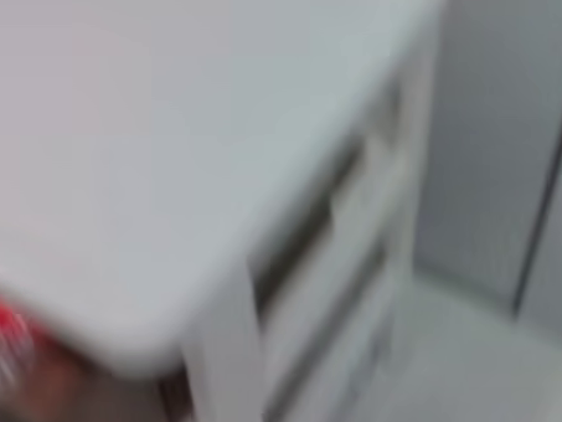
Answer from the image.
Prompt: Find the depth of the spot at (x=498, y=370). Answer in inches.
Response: 21.4

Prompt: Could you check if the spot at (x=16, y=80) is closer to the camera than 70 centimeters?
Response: yes

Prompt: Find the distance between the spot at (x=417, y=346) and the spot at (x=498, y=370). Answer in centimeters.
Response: 5.7

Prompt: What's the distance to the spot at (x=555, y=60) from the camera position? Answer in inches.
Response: 16.9

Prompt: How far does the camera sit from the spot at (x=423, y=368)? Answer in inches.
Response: 21.3

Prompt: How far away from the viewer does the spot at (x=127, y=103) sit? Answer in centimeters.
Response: 28.8

